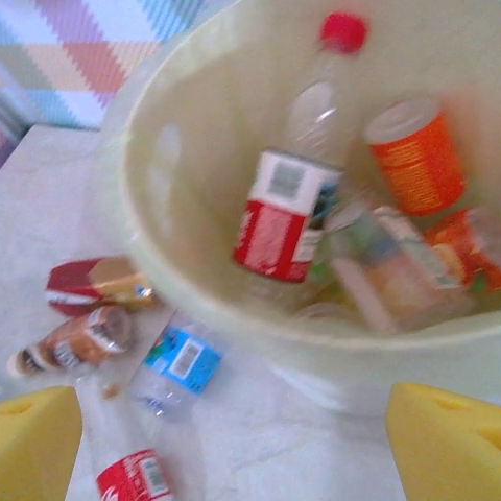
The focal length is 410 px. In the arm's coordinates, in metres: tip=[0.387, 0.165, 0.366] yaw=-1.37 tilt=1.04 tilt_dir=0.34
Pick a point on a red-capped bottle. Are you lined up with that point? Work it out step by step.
Red-capped bottle: at (288, 204)
Where the gripper would land if lowered vertically: (321, 486)
Offset right in the picture ~ 0.011 m (as if seen from straight overhead; perspective puts the point's pixel left of the landing spot)
Offset up in the picture ~ 0.166 m
Picture right, in the arm's axes = (cos(yaw), sin(yaw)) = (cos(-1.37), sin(-1.37)) = (0.199, -0.980)
Picture up, in the arm's axes = (-sin(yaw), cos(yaw)) = (0.980, 0.199)
Move = offset right * picture right + offset up * picture up = 0.011 * (0.199, -0.980) + 0.166 * (0.980, 0.199) = (0.165, 0.022) m
New position = tip + move = (0.387, 0.165) + (0.165, 0.022) = (0.552, 0.187) m
Distance to move = sqrt(0.165**2 + 0.022**2) = 0.166 m
Lined up (within 0.02 m)? 0.166 >= 0.02, so no
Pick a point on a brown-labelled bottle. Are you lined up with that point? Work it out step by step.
Brown-labelled bottle: at (75, 339)
Where the gripper would land if lowered vertically: (321, 486)
Offset right in the picture ~ -0.253 m
Offset up in the picture ~ 0.150 m
Picture right, in the arm's axes = (cos(yaw), sin(yaw)) = (cos(-1.37), sin(-1.37)) = (0.199, -0.980)
Picture up, in the arm's axes = (-sin(yaw), cos(yaw)) = (0.980, 0.199)
Move = offset right * picture right + offset up * picture up = -0.253 * (0.199, -0.980) + 0.150 * (0.980, 0.199) = (0.097, 0.278) m
New position = tip + move = (0.387, 0.165) + (0.097, 0.278) = (0.484, 0.443) m
Distance to move = sqrt(0.097**2 + 0.278**2) = 0.294 m
Lined up (within 0.02 m)? 0.294 >= 0.02, so no
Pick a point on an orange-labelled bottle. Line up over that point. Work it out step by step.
Orange-labelled bottle: at (416, 157)
Where the gripper would land if lowered vertically: (321, 486)
Offset right in the picture ~ 0.110 m
Offset up in the picture ~ 0.206 m
Picture right, in the arm's axes = (cos(yaw), sin(yaw)) = (cos(-1.37), sin(-1.37)) = (0.199, -0.980)
Picture up, in the arm's axes = (-sin(yaw), cos(yaw)) = (0.980, 0.199)
Move = offset right * picture right + offset up * picture up = 0.110 * (0.199, -0.980) + 0.206 * (0.980, 0.199) = (0.224, -0.067) m
New position = tip + move = (0.387, 0.165) + (0.224, -0.067) = (0.611, 0.098) m
Distance to move = sqrt(0.224**2 + (-0.067)**2) = 0.234 m
Already lined up (within 0.02 m)? 0.234 >= 0.02, so no
